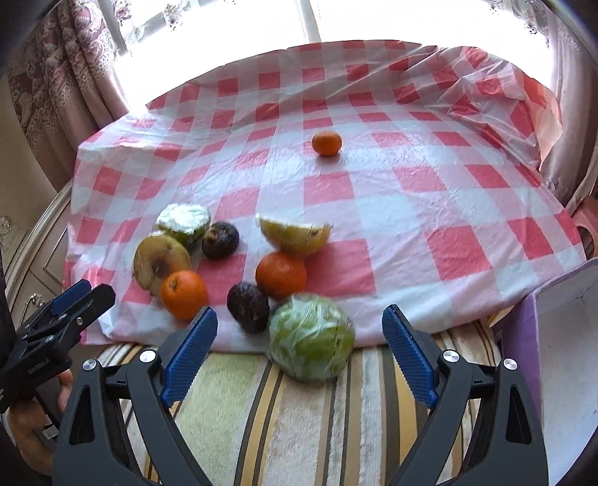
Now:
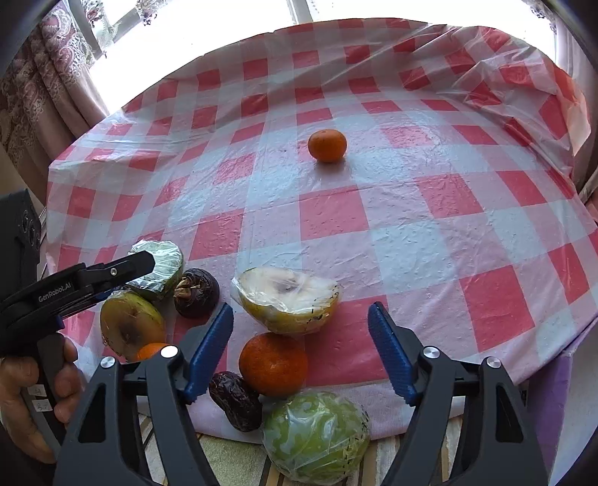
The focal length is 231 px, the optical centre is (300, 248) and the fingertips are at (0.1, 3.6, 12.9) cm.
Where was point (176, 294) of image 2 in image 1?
[205, 236]
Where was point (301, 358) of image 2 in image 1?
[302, 269]
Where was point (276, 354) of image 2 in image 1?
[284, 261]
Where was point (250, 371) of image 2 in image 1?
[264, 274]
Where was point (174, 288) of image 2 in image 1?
[203, 234]
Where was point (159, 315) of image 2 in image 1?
[188, 253]
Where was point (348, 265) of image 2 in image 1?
[338, 220]
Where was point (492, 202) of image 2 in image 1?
[456, 184]
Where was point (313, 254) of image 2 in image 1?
[312, 213]
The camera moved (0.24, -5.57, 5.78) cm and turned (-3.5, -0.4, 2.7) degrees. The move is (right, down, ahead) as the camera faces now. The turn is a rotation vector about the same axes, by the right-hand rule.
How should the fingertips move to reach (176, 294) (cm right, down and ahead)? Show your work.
Match in image 1: (205, 236)
Lens distortion: too large to triangulate
Depth by eye ≈ 15.7 cm
Right of the camera ≈ -9.6 cm
Down from the camera ≈ 3.5 cm
Offset = (right, down, depth) - fingertips = (-9.6, 3.5, 15.7) - (0.1, 3.6, 12.9) = (-9.7, -0.1, 2.8) cm
Is that point where the fingertips would close? no
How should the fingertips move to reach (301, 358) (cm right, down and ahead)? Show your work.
Match in image 1: (302, 269)
Lens distortion: too large to triangulate
Depth by eye ≈ 11.4 cm
Right of the camera ≈ 0.1 cm
Down from the camera ≈ 5.9 cm
Offset = (right, down, depth) - fingertips = (0.1, 5.9, 11.4) - (0.1, 3.6, 12.9) = (0.0, 2.3, -1.5) cm
Is that point where the fingertips would close? maybe
